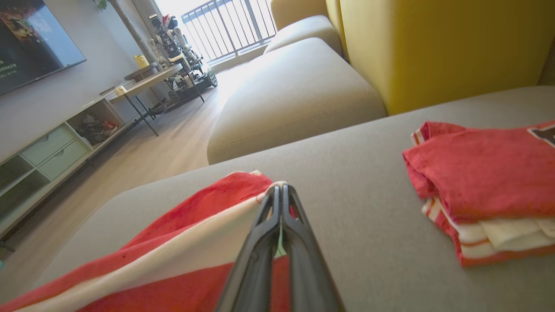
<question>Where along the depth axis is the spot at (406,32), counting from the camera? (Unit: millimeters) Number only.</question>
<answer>443</answer>
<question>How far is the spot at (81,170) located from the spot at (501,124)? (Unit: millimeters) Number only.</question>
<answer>3065</answer>
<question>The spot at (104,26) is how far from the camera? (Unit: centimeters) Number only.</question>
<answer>269.6</answer>
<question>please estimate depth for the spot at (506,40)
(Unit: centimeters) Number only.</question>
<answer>39.7</answer>
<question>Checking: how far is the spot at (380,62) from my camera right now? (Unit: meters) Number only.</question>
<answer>0.578</answer>
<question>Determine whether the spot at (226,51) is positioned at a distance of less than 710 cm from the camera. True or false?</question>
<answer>true</answer>
